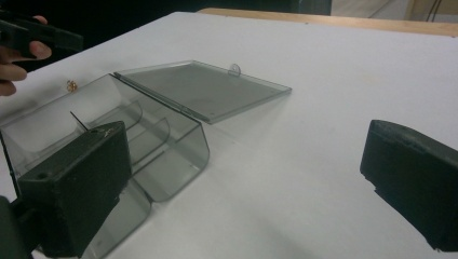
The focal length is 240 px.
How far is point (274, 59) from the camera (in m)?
0.333
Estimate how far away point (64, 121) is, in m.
0.266
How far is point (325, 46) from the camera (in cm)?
33.6
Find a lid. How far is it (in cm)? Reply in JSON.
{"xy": [209, 92], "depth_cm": 29.5}
